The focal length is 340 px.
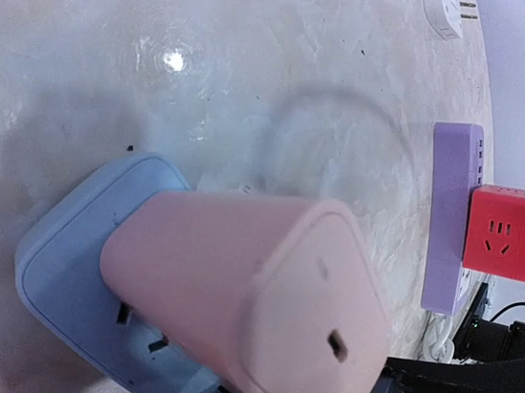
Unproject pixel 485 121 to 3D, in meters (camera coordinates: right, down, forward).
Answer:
(0.288, -0.100, 0.364)

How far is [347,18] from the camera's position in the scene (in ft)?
0.493

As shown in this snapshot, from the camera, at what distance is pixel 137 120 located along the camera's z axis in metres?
0.091

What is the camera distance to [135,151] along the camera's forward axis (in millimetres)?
92

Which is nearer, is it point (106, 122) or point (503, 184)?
point (106, 122)

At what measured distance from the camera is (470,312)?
410 millimetres

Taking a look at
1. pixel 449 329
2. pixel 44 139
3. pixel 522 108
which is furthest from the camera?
pixel 522 108

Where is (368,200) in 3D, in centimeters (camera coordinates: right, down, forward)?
(5.8, 0.2, 17.7)

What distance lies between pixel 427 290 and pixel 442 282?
16mm

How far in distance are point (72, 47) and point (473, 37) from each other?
1.365 feet

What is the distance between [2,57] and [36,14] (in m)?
0.015

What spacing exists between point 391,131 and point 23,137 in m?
0.181

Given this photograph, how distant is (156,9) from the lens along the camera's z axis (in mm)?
89

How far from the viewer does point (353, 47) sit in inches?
6.15

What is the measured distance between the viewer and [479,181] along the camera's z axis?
24.4 cm

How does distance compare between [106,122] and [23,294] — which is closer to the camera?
[23,294]

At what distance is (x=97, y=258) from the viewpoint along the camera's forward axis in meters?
0.062
